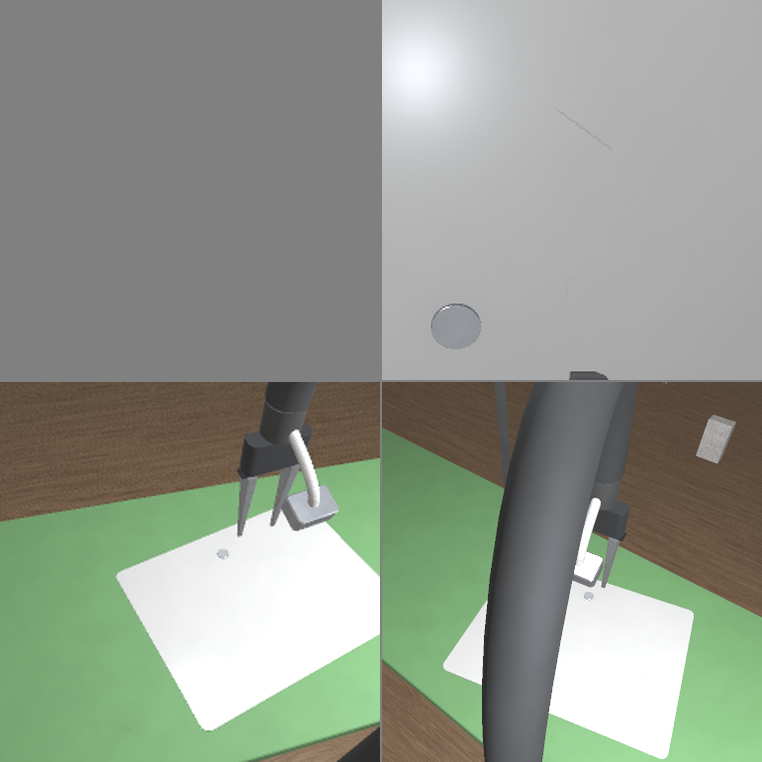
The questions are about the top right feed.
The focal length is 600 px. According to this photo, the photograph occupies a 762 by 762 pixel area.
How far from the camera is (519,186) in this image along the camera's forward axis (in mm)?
237

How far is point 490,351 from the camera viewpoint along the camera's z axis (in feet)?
0.842

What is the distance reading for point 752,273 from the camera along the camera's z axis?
27.4cm

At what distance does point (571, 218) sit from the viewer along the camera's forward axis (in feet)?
0.809

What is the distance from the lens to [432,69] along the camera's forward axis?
0.214 metres

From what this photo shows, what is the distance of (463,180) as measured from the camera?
0.755 feet

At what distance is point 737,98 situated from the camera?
24.8 cm
